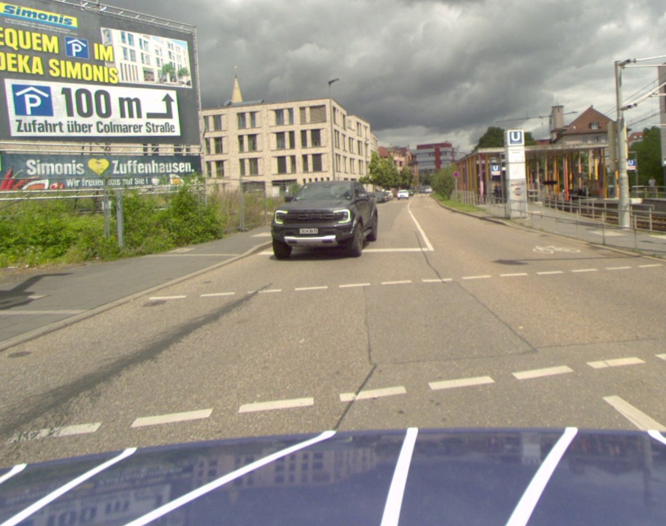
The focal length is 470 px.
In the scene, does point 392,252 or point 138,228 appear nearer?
point 392,252

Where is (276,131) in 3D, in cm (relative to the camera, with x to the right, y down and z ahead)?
(-743, -1861, 6676)

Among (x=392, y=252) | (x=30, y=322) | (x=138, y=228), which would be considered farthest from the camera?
(x=138, y=228)

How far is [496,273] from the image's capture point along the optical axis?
8.96m

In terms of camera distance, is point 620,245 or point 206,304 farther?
point 620,245

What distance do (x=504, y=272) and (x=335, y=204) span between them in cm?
432

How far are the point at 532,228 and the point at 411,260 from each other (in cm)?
830

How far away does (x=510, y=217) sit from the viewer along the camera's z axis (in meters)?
19.9

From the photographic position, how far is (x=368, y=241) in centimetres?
1408

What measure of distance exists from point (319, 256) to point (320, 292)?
14.1 feet

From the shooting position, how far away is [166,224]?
14.0m

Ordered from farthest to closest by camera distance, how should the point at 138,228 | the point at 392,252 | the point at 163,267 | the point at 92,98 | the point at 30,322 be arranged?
the point at 92,98 > the point at 138,228 > the point at 392,252 > the point at 163,267 > the point at 30,322

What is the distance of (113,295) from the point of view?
8769 millimetres

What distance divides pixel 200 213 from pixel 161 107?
14.4 feet

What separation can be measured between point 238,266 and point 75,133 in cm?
751

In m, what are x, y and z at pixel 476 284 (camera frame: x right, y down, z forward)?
(2.56, 0.38, 8.04)

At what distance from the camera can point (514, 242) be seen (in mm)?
13407

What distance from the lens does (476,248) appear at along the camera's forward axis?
12.6m

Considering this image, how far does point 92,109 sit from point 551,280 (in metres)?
14.1

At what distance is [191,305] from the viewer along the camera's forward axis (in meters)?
7.84

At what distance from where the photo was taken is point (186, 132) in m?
17.1

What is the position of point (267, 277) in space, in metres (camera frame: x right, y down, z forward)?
(-1.19, 0.25, 9.87)

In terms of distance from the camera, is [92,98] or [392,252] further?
[92,98]
